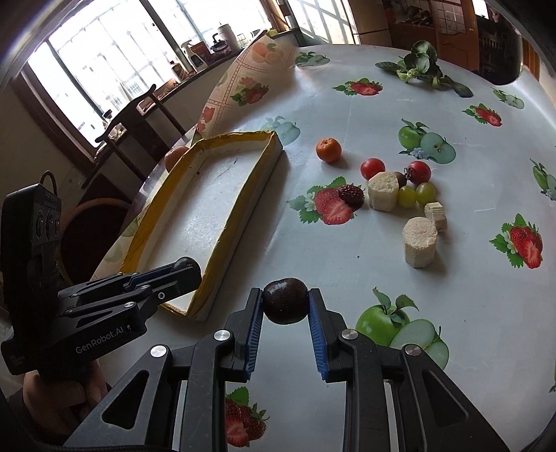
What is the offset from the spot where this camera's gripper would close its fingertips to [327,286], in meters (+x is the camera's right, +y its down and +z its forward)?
(0.041, 0.009, 0.071)

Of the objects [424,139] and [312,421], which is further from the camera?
[424,139]

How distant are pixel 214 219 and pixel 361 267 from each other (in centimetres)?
21.4

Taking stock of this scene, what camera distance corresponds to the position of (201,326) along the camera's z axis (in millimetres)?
222

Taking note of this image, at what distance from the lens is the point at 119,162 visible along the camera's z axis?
91.6 centimetres

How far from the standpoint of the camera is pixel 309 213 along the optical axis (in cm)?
25.4

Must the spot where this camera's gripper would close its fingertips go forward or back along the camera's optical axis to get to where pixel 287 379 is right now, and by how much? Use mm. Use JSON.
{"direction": "forward", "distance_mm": 32}

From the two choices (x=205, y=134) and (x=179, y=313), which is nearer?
(x=179, y=313)

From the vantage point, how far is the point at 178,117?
1.059 m

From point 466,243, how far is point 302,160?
24.9 cm

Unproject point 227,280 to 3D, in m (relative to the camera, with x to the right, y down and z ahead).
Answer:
(-0.066, 0.048, 0.244)

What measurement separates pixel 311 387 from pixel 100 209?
1434 mm

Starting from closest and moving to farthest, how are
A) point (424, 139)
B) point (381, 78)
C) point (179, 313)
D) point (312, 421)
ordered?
point (312, 421) → point (179, 313) → point (424, 139) → point (381, 78)

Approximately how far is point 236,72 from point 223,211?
14.96 inches

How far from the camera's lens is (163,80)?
0.980 m

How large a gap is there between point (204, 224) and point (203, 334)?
0.162 meters

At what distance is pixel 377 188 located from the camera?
0.203m

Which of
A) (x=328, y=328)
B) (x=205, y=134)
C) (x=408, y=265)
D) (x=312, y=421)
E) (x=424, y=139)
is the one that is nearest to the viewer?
(x=328, y=328)

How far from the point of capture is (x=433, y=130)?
9.35 inches

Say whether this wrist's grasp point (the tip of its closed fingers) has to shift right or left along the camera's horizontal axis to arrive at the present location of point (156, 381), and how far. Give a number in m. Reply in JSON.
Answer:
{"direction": "left", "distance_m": 0.041}

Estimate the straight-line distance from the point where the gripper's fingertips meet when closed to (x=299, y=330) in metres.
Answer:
0.075

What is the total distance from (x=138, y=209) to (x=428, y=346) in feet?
2.248

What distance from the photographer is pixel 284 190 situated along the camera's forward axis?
0.944 ft

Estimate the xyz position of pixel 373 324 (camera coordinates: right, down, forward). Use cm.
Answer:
(7.7, 7.3, 16.2)

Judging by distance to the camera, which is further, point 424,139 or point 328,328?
point 424,139

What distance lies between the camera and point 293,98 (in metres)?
0.368

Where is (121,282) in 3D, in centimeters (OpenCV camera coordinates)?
(-14.6, 3.9, 14.8)
